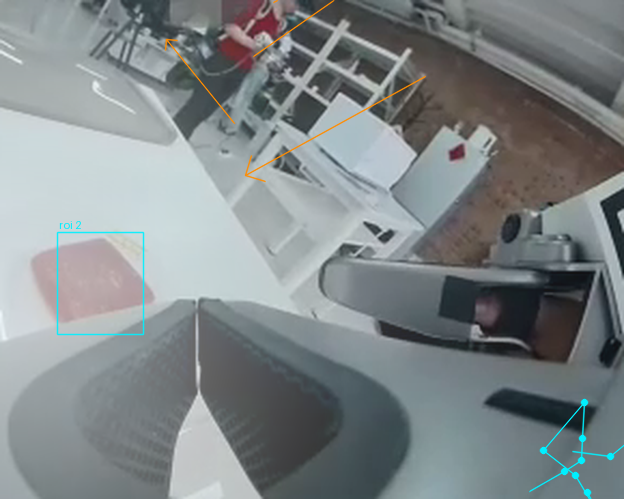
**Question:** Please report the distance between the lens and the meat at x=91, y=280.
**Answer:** 6.8 in

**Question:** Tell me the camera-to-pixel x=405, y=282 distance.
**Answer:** 6.6 in

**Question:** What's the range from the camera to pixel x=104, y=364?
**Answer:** 2.8 in

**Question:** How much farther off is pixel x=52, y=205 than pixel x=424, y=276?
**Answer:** 1.5 in

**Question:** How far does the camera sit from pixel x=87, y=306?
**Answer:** 6.3 in

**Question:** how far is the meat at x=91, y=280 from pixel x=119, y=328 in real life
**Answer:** 4.8 in

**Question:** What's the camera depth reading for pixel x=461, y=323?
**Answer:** 6.5 in

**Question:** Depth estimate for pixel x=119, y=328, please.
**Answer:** 3.2 in

